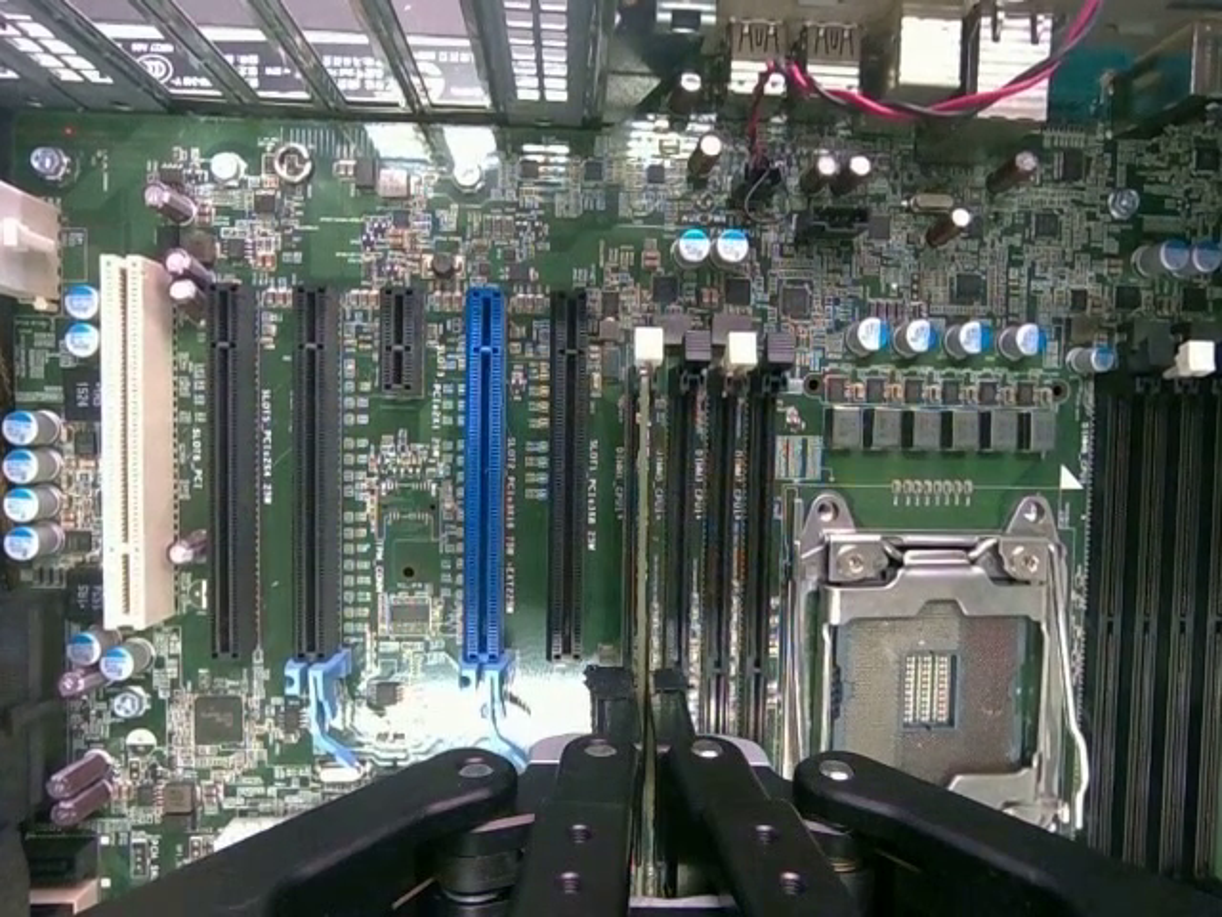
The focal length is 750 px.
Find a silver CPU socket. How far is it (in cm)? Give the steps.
Pixel: (936, 669)
Edges: (783, 657), (1067, 662)
Apparent span = √((1067 - 783)² + (662 - 657)²) = 284 px
Physical span ≈ 7.7 cm
Depth = focal length × physical span / apparent span = 750 × 7.7 / 284 = 20.3 cm
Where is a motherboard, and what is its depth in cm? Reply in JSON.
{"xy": [422, 575], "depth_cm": 19.0}
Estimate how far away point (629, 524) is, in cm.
19.1
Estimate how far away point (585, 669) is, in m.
0.191
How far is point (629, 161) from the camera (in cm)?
18.9
